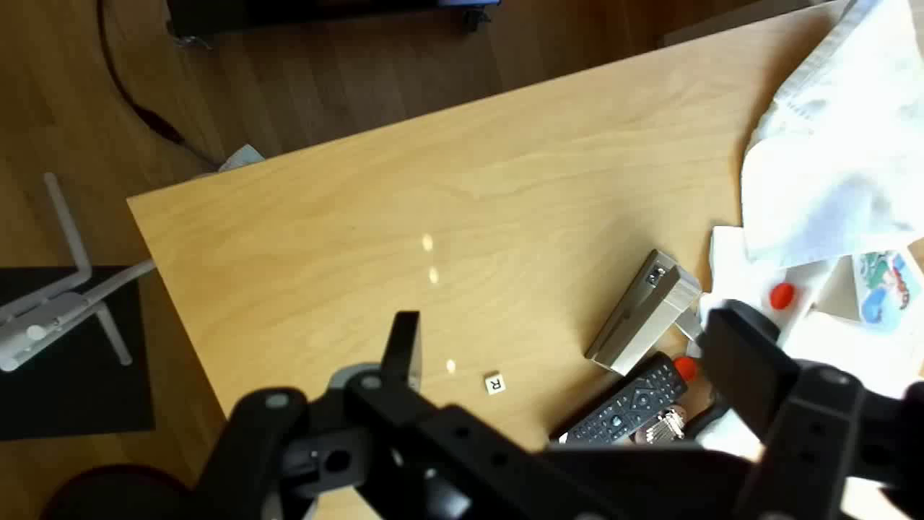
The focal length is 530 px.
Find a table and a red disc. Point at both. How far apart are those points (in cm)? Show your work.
Table: pixel (325, 217), depth ≈ 49.7 cm
Red disc: pixel (686, 367), depth ≈ 61.1 cm
Offset across the image ≈ 42.1 cm
Depth offset = 61.1 − 49.7 = 11.4 cm
Distance = √(offset across the image² + depth offset²) = √(42.1² + 11.4²) = 43.6 cm
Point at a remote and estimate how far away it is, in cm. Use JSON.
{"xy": [624, 406], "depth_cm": 57.7}
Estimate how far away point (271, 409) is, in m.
0.103
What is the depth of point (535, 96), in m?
0.503
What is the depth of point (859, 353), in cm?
65.6
